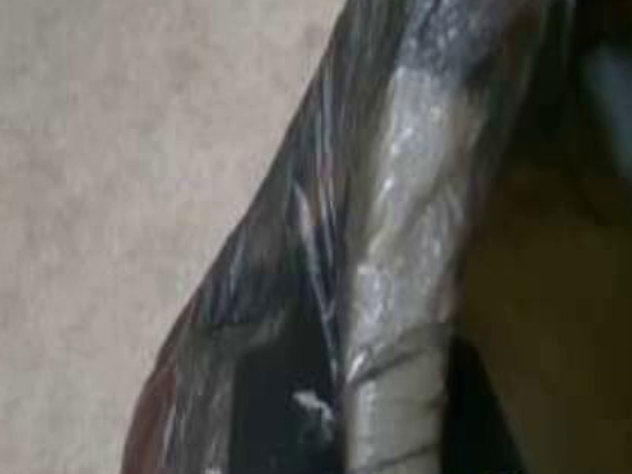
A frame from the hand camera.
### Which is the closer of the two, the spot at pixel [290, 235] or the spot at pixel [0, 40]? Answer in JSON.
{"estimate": "spot at pixel [290, 235]"}

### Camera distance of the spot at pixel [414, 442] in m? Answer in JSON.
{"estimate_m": 0.092}

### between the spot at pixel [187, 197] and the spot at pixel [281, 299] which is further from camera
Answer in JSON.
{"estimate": "spot at pixel [187, 197]"}

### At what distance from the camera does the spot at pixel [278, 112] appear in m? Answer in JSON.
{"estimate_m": 0.606}

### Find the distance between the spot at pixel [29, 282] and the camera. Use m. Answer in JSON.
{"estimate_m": 0.498}

